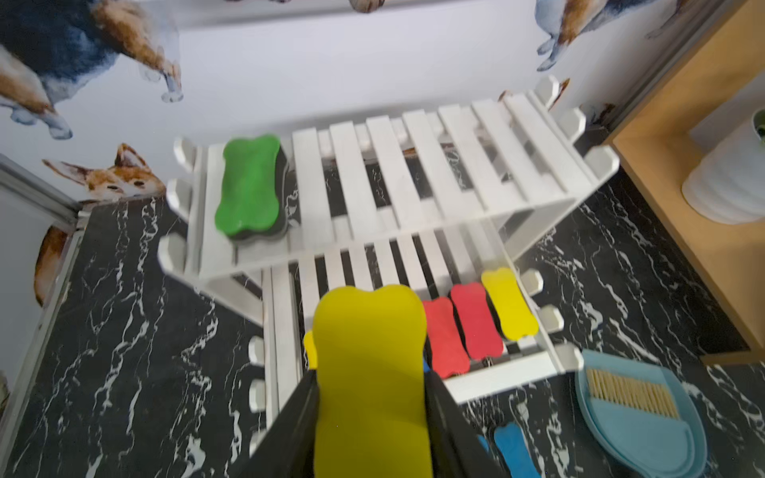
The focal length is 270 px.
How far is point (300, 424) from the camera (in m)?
0.07
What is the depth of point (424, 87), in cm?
47.3
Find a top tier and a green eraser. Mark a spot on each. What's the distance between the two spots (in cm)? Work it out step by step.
Top tier: pixel (522, 161), depth ≈ 19.8 cm
Green eraser: pixel (251, 216), depth ≈ 15.4 cm
Offset in the image plane ≈ 18.5 cm
Depth offset = 19.8 - 15.4 = 4.4 cm
Straight-line distance = sqrt(offset in the image plane^2 + depth offset^2) = sqrt(18.5^2 + 4.4^2) = 19.0 cm
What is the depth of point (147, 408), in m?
0.37
